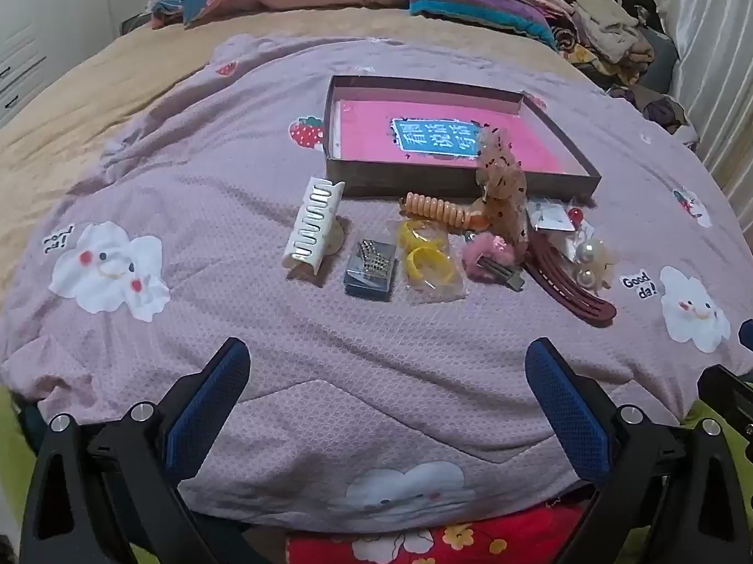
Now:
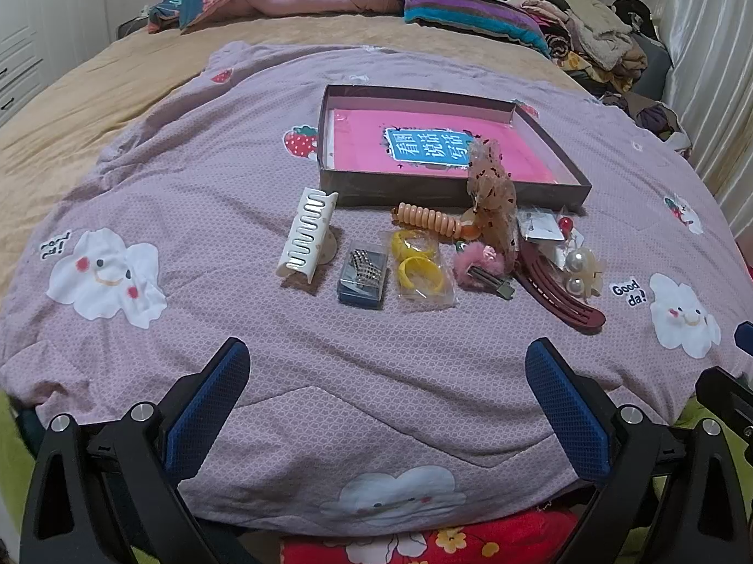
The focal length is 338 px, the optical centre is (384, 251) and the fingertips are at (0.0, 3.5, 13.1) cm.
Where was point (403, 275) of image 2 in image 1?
[412, 265]
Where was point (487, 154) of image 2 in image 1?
[496, 143]
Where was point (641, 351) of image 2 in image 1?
[652, 345]
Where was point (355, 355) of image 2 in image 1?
[362, 348]
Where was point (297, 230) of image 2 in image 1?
[303, 221]
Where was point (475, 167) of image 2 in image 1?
[484, 156]
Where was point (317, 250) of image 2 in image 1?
[324, 241]
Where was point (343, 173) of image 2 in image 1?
[349, 163]
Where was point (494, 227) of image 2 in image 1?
[503, 217]
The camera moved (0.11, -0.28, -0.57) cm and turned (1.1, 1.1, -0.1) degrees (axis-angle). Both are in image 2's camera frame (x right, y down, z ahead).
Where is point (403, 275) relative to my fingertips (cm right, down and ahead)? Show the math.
Same point in image 1: (412, 265)
Lens distortion: small
Without the rotation = (412, 265) rotated by (-1.1, -1.1, 0.1) degrees = (405, 272)
Parallax in y = 272 − 275 = -3 px, too small to triangulate
Depth by eye ≈ 25.1 cm
Right of the camera = (x − centre x) × depth ÷ focal length = (403 − 384) × 25.1 ÷ 338 = 1.4 cm
Down from the camera = (y − centre y) × depth ÷ focal length = (275 − 251) × 25.1 ÷ 338 = 1.8 cm
Offset = (right, down, depth) − fingertips = (1.4, 1.8, 25.1) − (0.0, 3.5, 13.1) = (1.4, -1.7, 12.0) cm
Would closing now pinch that exact spot? no
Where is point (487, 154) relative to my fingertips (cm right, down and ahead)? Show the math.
Same point in image 1: (496, 143)
Lens distortion: small
Without the rotation = (496, 143) rotated by (-1.1, -1.1, 0.1) degrees = (488, 151)
Parallax in y = 151 − 154 = -3 px, too small to triangulate
Depth by eye ≈ 26.8 cm
Right of the camera ≈ 8.7 cm
Down from the camera ≈ -8.2 cm
Offset = (right, down, depth) − fingertips = (8.7, -8.2, 26.8) − (0.0, 3.5, 13.1) = (8.7, -11.7, 13.7) cm
Would closing now pinch that exact spot? no
